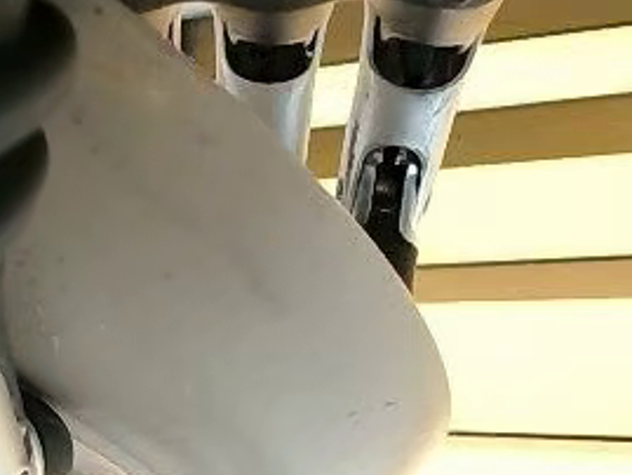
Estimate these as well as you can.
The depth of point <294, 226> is 6.0 inches.
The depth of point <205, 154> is 5.7 inches.
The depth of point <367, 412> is 6.4 inches.
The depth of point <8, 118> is 2.7 inches.
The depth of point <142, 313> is 5.4 inches.
